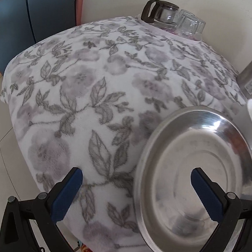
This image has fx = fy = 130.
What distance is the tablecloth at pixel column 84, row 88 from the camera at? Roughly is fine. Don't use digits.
Twenty centimetres.
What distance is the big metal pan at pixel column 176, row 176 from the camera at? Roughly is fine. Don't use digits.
Fifteen centimetres.
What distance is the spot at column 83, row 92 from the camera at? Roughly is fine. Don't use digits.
Nineteen centimetres.
